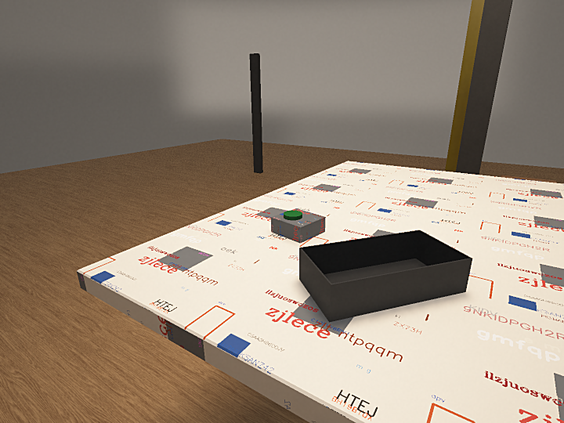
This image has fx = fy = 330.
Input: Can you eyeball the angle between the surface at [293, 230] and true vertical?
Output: 0°
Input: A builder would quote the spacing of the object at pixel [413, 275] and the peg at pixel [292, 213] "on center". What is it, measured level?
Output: 19.4 cm
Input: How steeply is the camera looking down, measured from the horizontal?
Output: 19°
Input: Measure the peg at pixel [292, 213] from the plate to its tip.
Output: 0.6 cm
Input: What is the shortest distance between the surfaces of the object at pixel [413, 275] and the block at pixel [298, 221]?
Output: 9.9 cm
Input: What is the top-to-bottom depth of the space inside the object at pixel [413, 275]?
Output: 4.2 cm
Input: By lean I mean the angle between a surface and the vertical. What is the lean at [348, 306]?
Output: 0°
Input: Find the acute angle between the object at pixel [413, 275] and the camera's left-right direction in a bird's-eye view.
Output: 18°
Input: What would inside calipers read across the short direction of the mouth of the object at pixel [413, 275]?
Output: 8.5 cm
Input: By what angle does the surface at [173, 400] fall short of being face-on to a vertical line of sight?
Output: 0°
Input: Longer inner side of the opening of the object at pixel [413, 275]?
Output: 17.1 cm
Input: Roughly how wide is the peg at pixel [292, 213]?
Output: 3.1 cm
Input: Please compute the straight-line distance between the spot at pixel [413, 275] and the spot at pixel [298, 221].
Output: 21.8 cm
